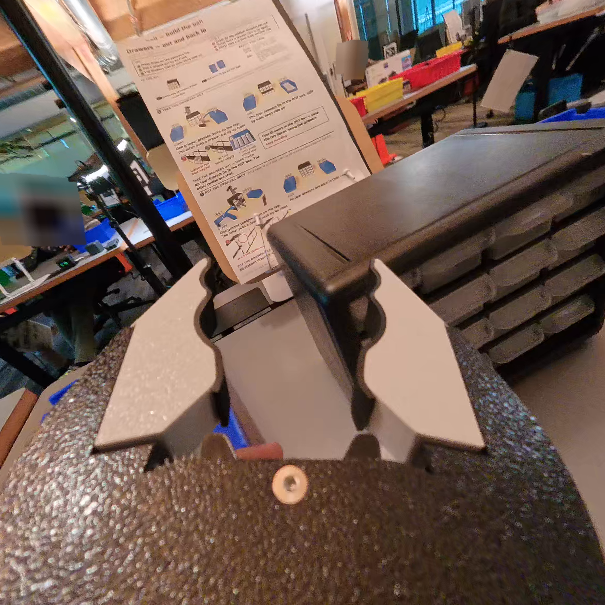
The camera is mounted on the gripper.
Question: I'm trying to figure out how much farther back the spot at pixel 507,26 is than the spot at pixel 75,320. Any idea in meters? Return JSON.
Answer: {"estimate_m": 0.8}

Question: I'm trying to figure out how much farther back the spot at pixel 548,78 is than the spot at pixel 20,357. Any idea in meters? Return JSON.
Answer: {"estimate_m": 0.6}

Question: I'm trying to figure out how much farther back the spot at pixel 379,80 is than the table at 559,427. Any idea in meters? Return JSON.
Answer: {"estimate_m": 1.8}

